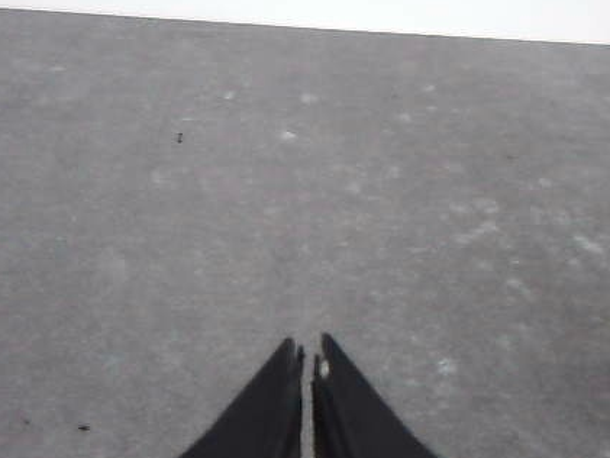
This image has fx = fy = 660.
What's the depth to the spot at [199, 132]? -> 47.4 cm.
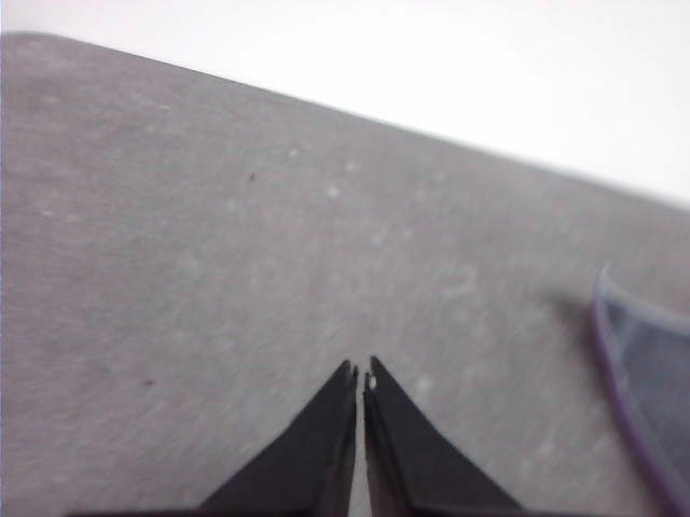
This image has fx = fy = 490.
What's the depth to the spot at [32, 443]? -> 20.5 cm.
